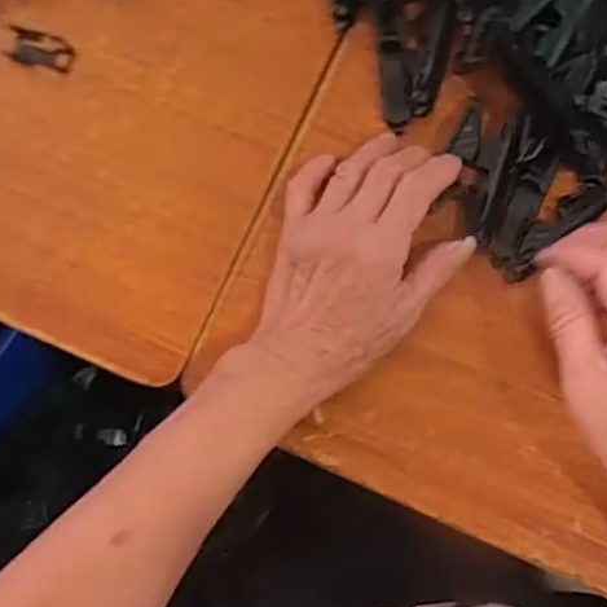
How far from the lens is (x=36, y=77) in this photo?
1.647ft

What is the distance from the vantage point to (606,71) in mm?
392

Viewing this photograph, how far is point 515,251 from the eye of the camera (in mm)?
395

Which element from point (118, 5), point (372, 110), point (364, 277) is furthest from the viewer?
point (118, 5)

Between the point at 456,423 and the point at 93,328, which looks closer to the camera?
the point at 456,423

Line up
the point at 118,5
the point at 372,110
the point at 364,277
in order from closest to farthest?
the point at 364,277
the point at 372,110
the point at 118,5

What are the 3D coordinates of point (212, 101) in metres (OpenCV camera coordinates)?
(-0.050, -0.121, 0.472)

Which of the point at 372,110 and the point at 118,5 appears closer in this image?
the point at 372,110

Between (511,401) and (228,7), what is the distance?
0.30m

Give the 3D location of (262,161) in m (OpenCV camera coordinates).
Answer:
(-0.021, -0.083, 0.456)

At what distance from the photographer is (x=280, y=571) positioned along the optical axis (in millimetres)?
723

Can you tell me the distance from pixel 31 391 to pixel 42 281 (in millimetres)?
375

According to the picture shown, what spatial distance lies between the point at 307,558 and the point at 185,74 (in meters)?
0.47

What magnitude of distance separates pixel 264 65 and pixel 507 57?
155 millimetres

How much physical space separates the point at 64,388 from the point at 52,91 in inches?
15.44

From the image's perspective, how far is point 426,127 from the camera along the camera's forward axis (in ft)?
1.41

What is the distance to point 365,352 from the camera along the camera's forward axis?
1.265ft

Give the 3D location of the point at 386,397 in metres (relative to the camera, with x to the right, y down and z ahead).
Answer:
(0.049, 0.055, 0.410)

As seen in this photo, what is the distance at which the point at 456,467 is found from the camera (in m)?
0.40

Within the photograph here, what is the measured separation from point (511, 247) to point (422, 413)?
107mm

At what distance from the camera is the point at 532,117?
391mm

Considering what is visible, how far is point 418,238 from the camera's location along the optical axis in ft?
1.39

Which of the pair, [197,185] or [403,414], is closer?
[403,414]
